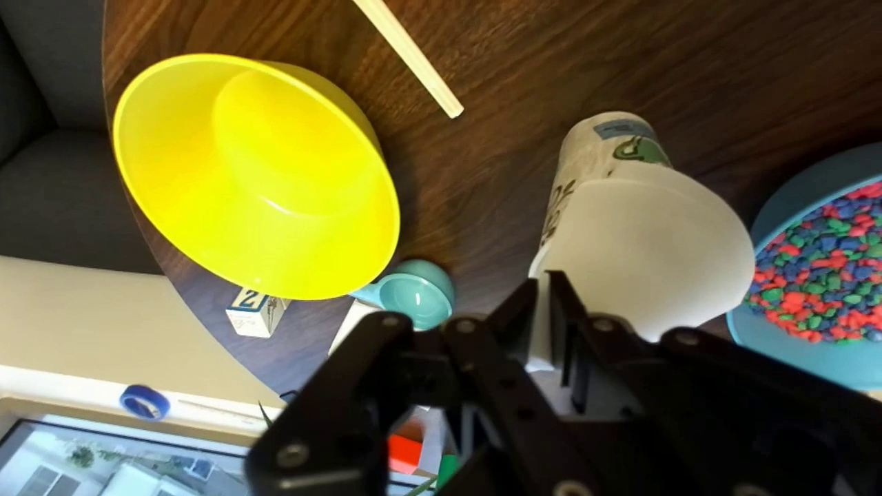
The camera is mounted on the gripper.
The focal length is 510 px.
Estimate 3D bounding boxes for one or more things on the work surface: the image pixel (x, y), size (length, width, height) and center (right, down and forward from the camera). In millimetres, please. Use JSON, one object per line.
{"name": "yellow bowl", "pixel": [268, 176], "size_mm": [168, 167, 65], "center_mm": [-106, -51, 334]}

